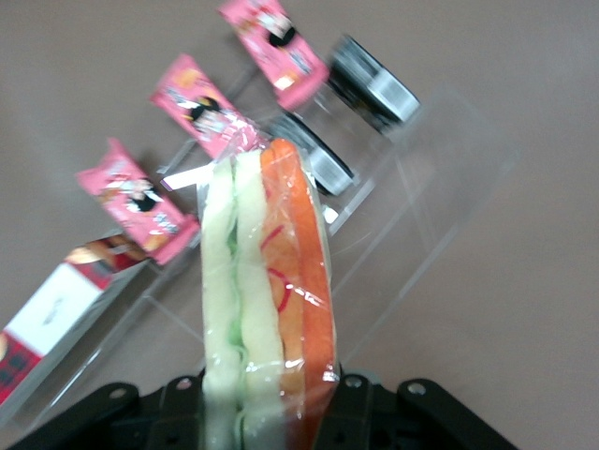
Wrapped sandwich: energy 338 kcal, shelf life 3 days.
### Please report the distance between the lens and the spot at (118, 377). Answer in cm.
41.1

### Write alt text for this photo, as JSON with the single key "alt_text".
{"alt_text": "A black gripper at a wrapped sandwich, with pink packets and a clear plastic container behind it on a plain surface."}

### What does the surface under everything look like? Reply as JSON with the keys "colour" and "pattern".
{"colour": "greyish brown", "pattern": "plain"}

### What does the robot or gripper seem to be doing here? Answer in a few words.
Picking up or placing packaged food

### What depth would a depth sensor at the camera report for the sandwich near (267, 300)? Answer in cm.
12.0

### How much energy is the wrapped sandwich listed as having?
The wrapped sandwich is listed as having 338 kcal.

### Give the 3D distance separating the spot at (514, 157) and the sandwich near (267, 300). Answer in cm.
40.6

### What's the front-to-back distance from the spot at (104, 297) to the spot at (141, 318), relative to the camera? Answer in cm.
8.5

